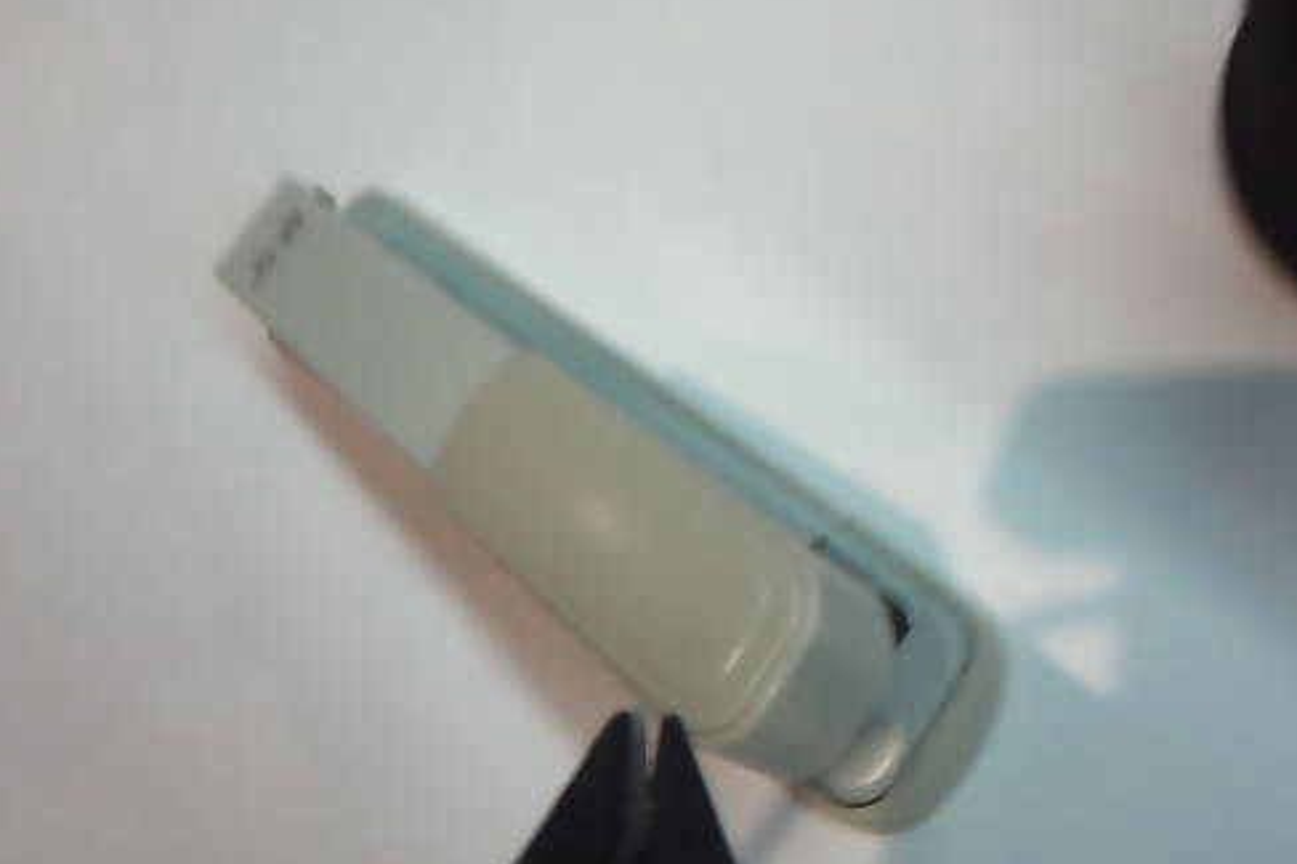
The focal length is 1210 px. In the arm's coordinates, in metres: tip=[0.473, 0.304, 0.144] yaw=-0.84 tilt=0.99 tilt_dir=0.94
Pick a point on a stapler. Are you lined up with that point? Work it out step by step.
Stapler: pixel (811, 660)
Spot straight below the gripper: (919, 772)
Offset right in the picture ≈ -0.003 m
Offset up in the picture ≈ 0.011 m
Picture right, in the arm's axes = (cos(yaw), sin(yaw)) = (cos(-0.84), sin(-0.84)) = (0.667, -0.745)
Picture up, in the arm's axes = (-sin(yaw), cos(yaw)) = (0.745, 0.667)
Move = offset right × picture right + offset up × picture up = -0.003 × (0.667, -0.745) + 0.011 × (0.745, 0.667) = (0.006, 0.010) m
Goal = tip + move = (0.473, 0.304) + (0.006, 0.010) = (0.479, 0.314) m
Length of the move = √(0.006² + 0.010²) = 0.012 m
Lined up (within 0.02 m)? 0.012 < 0.02, so yes
